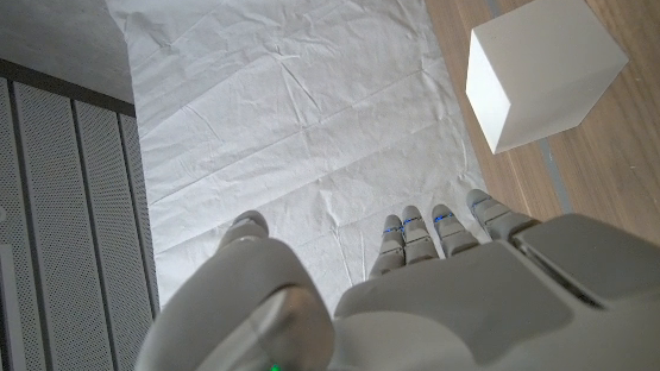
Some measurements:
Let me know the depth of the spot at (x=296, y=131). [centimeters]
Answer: 64.1 cm
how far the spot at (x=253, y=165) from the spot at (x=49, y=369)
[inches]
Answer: 43.9 in
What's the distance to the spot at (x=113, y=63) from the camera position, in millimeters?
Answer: 1374 mm
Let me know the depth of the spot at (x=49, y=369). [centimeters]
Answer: 102.3 cm
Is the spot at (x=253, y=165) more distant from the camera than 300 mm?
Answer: Yes
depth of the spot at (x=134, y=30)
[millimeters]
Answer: 866 mm
